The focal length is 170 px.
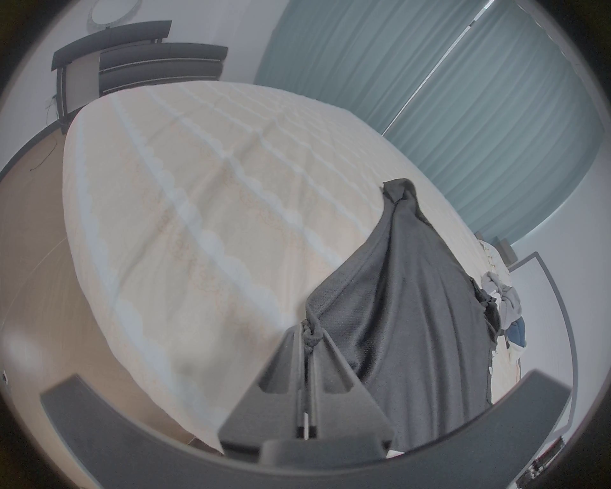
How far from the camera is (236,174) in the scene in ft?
0.52

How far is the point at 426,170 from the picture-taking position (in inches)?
46.28

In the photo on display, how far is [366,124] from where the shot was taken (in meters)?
0.92

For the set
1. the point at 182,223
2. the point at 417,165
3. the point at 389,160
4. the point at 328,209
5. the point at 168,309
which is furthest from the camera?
the point at 417,165

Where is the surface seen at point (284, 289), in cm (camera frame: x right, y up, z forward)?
(-1.5, -3.4, 11.9)

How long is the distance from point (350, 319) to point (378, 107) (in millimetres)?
1673

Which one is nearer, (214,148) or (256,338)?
(256,338)

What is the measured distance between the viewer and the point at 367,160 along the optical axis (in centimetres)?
37.9

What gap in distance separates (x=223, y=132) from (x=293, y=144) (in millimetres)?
113

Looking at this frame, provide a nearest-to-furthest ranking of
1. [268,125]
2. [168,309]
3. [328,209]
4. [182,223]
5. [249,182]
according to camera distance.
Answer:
1. [168,309]
2. [182,223]
3. [249,182]
4. [328,209]
5. [268,125]

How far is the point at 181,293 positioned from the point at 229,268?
1.42 inches

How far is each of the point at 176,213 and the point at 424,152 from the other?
1680 mm

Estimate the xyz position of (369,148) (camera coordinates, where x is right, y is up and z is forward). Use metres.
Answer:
(0.217, 0.320, 0.484)

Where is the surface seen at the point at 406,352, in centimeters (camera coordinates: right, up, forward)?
(9.7, -10.4, 12.5)

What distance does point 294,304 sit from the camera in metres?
0.12

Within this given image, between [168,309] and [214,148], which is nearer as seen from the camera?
[168,309]

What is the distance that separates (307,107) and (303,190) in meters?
0.51

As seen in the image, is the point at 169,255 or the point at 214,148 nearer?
the point at 169,255

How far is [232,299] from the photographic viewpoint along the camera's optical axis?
0.10 m

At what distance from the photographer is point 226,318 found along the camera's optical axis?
92 mm

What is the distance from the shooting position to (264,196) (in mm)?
161

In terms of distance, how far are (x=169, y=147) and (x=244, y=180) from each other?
10.0cm

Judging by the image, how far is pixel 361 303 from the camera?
0.14m
